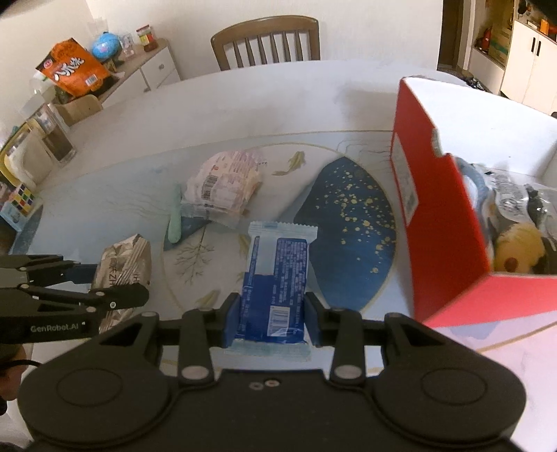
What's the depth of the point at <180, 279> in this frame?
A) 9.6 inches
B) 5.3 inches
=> A
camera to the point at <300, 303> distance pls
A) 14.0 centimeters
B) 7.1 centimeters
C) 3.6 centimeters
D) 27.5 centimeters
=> A
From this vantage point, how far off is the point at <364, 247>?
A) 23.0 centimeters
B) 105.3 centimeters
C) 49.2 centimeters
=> A
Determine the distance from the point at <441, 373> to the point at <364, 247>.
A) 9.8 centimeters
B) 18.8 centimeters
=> B
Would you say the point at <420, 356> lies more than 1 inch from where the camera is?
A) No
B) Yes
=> B
